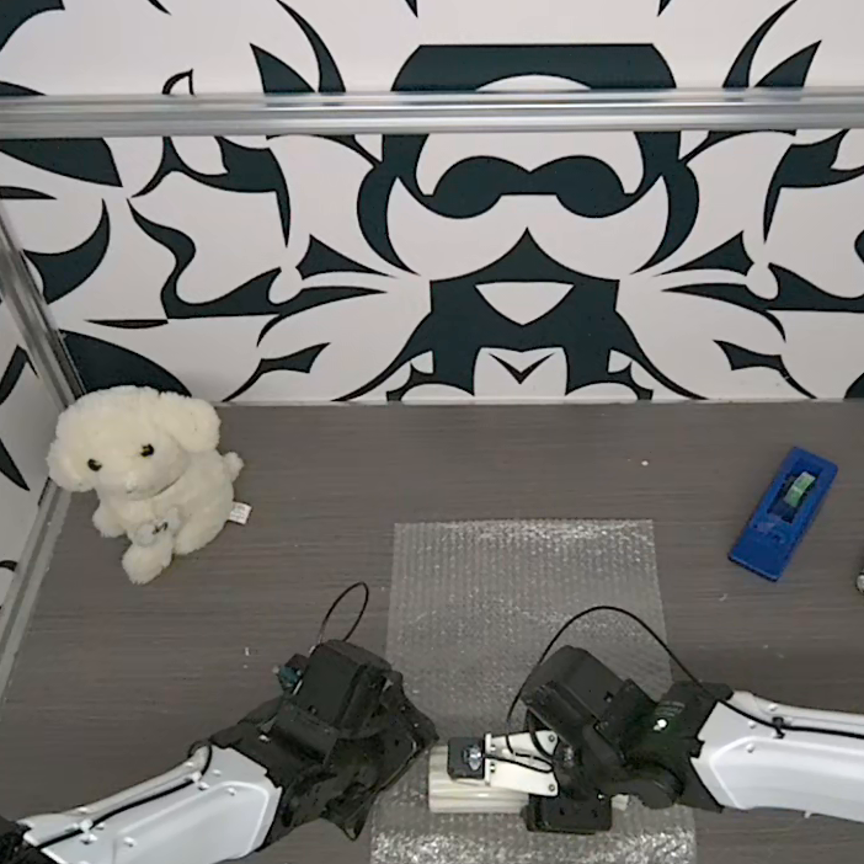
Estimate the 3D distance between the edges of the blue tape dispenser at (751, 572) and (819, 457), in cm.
15.8
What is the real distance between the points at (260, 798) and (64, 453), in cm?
49.3
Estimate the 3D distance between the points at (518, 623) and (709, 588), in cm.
22.2
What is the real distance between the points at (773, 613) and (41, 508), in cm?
90.9
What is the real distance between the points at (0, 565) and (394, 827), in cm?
57.8
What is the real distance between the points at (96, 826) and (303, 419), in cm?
80.4
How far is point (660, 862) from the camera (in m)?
0.860
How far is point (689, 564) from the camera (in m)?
1.069
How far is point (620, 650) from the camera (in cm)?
99.7
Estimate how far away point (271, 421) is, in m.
1.242
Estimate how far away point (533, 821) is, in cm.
78.1
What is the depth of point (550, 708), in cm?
69.8
